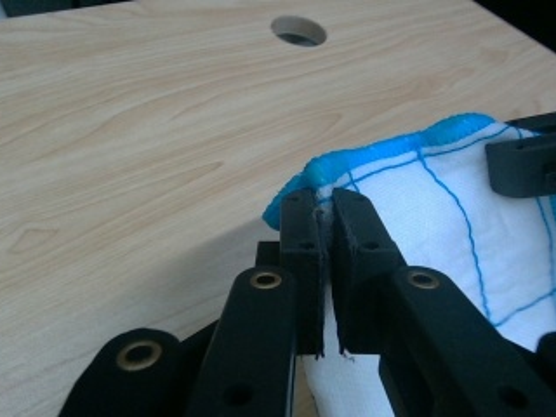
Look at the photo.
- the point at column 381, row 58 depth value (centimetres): 32.2
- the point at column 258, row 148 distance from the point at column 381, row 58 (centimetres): 16.3
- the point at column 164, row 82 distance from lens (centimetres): 25.6
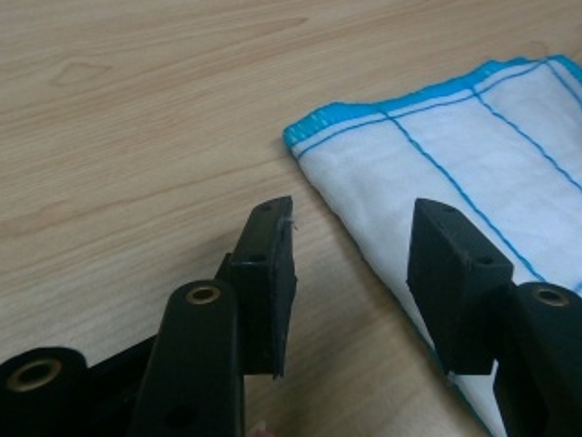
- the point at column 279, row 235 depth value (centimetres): 8.1
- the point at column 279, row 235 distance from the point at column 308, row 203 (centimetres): 5.2
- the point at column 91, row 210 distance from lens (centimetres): 12.2
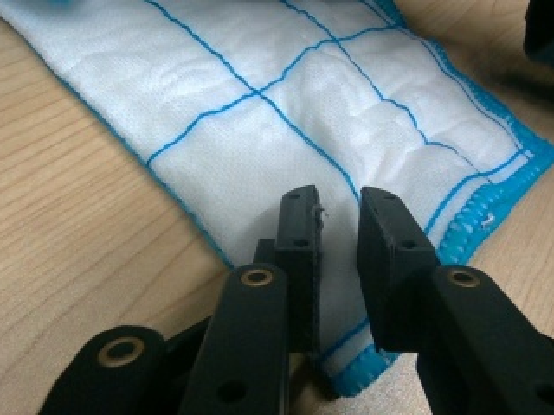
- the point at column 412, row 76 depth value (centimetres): 15.2
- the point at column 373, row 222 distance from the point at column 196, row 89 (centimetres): 8.3
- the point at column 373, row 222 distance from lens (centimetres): 8.3
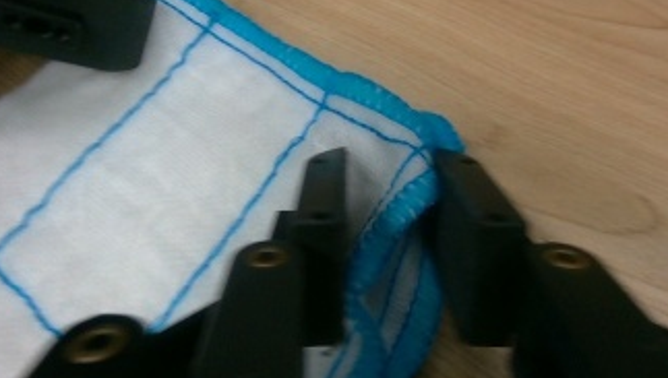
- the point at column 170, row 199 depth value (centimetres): 10.3
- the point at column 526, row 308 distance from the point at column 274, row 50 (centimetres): 9.2
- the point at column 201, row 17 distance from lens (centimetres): 13.1
